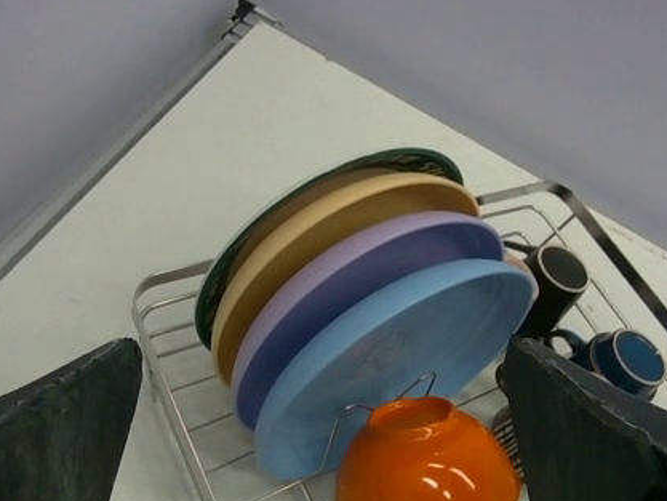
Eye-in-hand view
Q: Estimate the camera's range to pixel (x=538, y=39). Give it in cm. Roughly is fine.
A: About 67 centimetres.
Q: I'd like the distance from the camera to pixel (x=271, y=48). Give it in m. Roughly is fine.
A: About 0.72 metres.
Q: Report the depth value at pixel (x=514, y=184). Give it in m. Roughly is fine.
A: About 0.72 metres.
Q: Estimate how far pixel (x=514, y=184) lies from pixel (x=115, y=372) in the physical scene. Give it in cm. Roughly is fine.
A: About 65 centimetres.
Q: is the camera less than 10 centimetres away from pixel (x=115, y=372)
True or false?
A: False.
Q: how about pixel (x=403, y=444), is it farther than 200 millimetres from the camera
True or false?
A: True.
